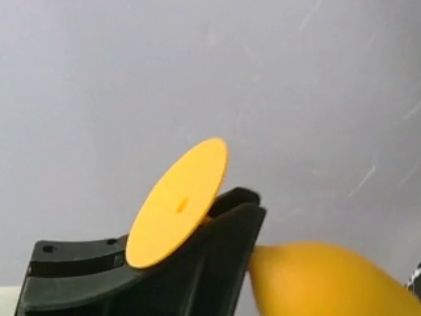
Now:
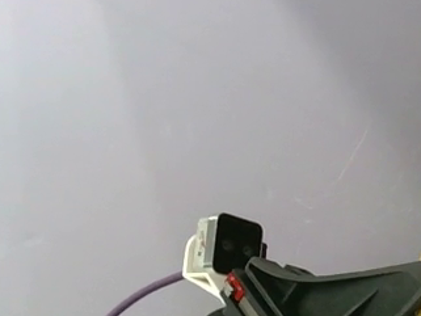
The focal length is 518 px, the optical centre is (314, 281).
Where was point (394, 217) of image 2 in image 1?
[357, 86]
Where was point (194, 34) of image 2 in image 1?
out of view
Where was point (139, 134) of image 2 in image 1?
out of view
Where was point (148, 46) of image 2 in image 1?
out of view
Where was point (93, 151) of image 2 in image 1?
out of view
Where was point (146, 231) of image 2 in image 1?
[48, 64]
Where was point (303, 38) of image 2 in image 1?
out of view
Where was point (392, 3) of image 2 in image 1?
out of view
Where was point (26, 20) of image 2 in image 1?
out of view
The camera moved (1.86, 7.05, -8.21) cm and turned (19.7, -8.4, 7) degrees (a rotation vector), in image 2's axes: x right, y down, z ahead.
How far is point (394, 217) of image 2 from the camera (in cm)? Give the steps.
Same point in image 1: (357, 86)
Lens distortion: small
With the camera's turn undone = (357, 86) rotated by (-19.7, 8.4, -7) degrees = (417, 263)
Disparity in y = 263 − 217 = 46 px
Pixels from centre = 263 − 281 = -18 px
Depth = (focal length × move down − pixels from centre × move ahead) ÷ disparity = (518 × 7.05 − (-18) × (-8.21)) ÷ 46 = (3651.9 − 147.78) ÷ 46 = 3504.12 ÷ 46 = 76.2 cm
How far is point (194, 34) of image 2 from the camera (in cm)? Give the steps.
Same point in image 1: out of view, so can't triangulate
Estimated depth ≈ 67.4 cm
